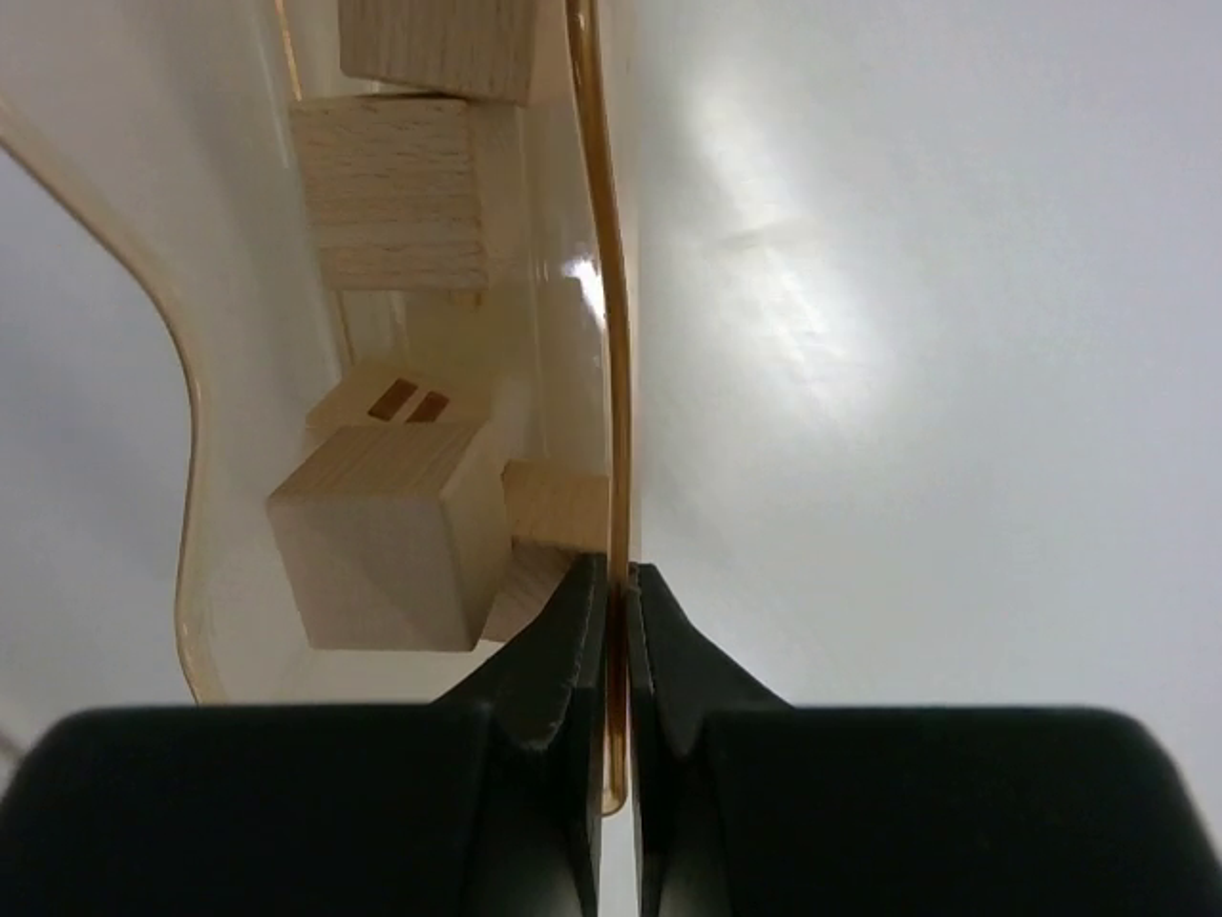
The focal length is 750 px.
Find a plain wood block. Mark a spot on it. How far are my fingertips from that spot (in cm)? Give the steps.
Where the fingertips would meet: at (610, 577), depth ≈ 14.9 cm
Plain wood block: at (413, 180), depth ≈ 12.7 cm
Ahead = object depth − fingertip depth = 12.7 − 14.9 = -2.2 cm
Right of the fingertips ≈ -3.3 cm
Down from the fingertips ≈ -7.0 cm
Total distance = √(ahead² + right² + down²) = √((-2.2)² + (-3.3)² + (-7.0)²) = 8.0 cm
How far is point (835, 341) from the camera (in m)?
0.180
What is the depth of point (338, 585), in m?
0.127
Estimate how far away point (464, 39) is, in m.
0.117
